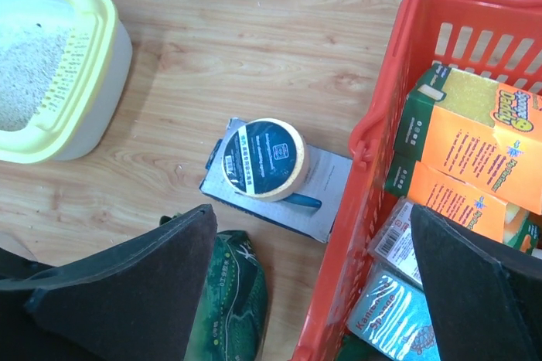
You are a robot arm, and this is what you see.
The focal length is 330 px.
[request] In a swap of the teal packet @ x=394, y=315 and the round sponge @ x=264, y=158, is the teal packet @ x=394, y=315's trip across the image toward the left or right?
[reply] Left.
[request] Which sideways error, left or right from the camera's view, does the round sponge @ x=264, y=158 have when the gripper is the reference?
[reply] Left.
